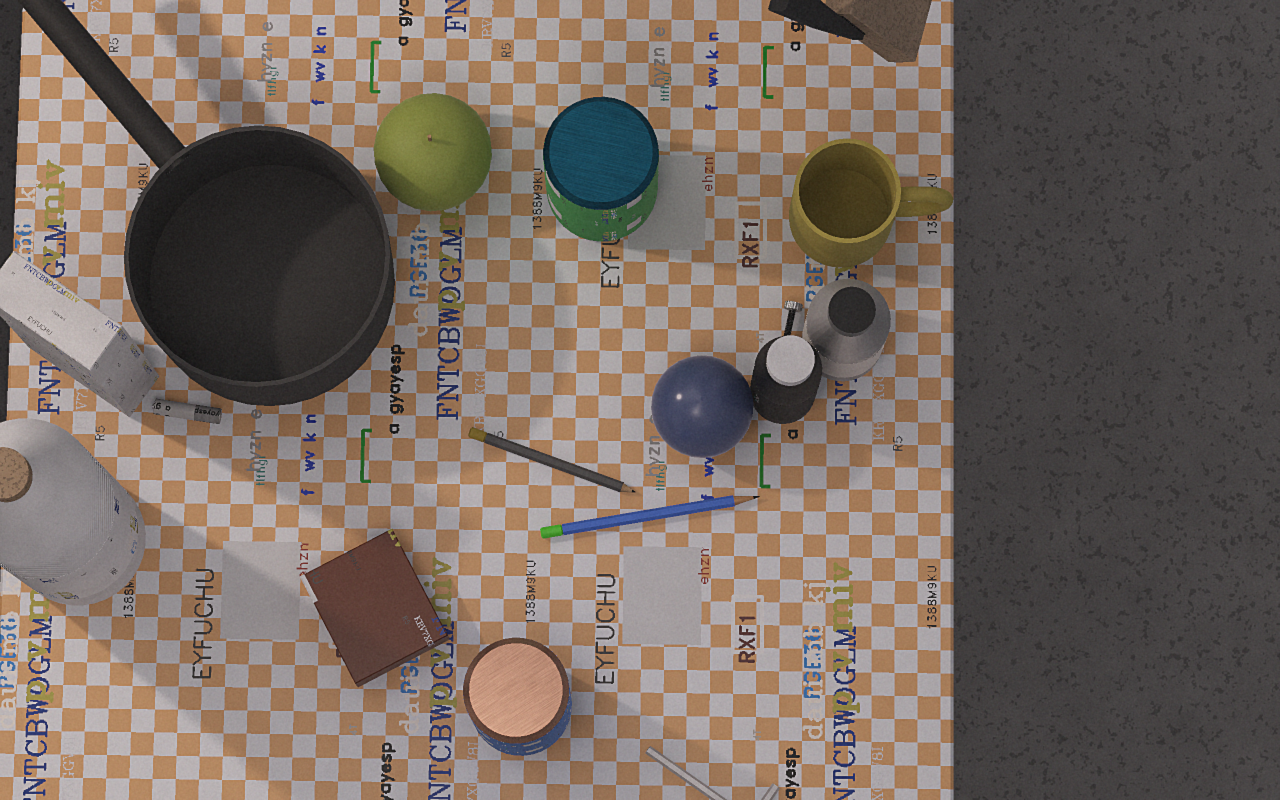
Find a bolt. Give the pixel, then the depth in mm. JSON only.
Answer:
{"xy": [791, 315], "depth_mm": 2531}

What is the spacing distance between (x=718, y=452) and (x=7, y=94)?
1084 millimetres

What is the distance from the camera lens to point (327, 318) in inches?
99.75

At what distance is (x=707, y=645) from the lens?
250.4 cm

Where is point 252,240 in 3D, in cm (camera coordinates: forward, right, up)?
(254.2, -25.7, 10.6)

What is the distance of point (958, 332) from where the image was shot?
3.306 meters

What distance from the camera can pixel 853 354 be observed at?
244.9 cm

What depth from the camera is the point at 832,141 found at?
8.116 feet

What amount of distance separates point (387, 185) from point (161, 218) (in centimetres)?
15.2

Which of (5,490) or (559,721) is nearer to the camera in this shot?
(5,490)

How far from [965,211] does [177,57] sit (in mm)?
963

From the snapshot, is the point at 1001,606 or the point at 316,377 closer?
the point at 316,377

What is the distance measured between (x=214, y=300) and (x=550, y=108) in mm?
258

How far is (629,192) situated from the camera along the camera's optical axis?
2.439 m

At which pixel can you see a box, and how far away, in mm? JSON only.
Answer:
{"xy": [374, 608], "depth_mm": 2479}

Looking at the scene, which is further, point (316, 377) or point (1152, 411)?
point (1152, 411)

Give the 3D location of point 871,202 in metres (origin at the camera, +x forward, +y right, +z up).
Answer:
(2.547, 0.154, 0.131)

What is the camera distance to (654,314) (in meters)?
2.539

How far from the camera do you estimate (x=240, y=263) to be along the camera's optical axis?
2539 mm
